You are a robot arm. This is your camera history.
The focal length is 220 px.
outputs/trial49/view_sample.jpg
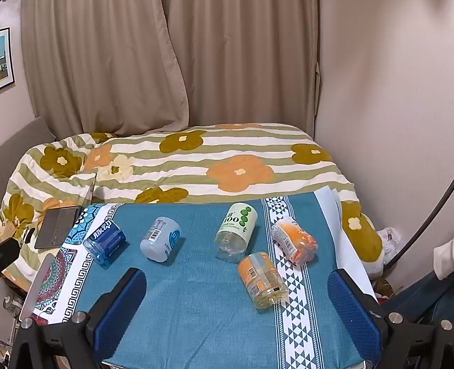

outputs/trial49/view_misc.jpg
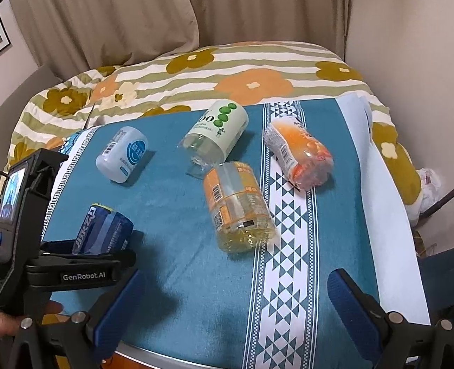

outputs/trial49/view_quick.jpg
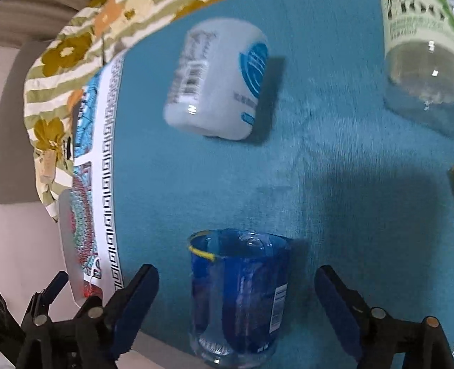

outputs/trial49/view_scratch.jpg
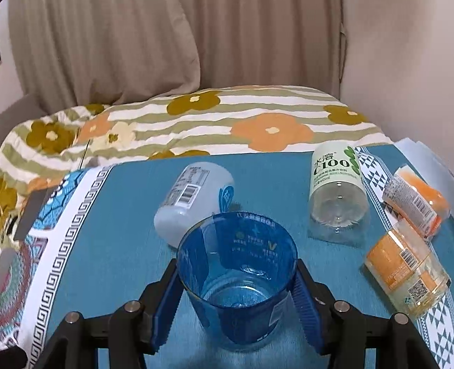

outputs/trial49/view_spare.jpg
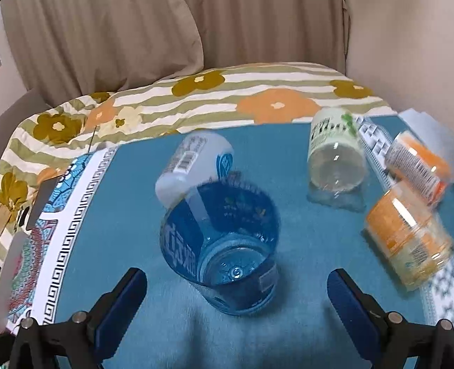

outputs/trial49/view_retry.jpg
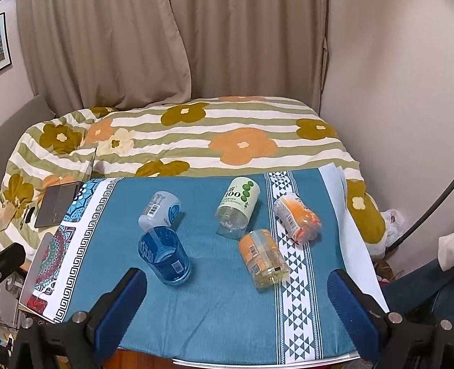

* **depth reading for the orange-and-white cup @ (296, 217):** 36 centimetres
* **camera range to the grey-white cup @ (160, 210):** 38 centimetres
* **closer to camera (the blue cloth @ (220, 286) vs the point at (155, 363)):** the blue cloth @ (220, 286)
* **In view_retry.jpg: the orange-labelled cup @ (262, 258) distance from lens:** 30 centimetres
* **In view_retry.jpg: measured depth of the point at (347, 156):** 80 centimetres
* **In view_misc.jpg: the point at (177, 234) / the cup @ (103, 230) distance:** 9 centimetres
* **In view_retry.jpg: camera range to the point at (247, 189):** 41 centimetres
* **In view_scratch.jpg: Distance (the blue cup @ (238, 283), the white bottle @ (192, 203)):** 7 centimetres
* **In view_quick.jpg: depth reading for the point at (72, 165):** 70 centimetres
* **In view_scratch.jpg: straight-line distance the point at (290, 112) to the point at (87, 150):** 89 centimetres
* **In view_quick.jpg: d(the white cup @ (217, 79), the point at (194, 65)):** 2 centimetres
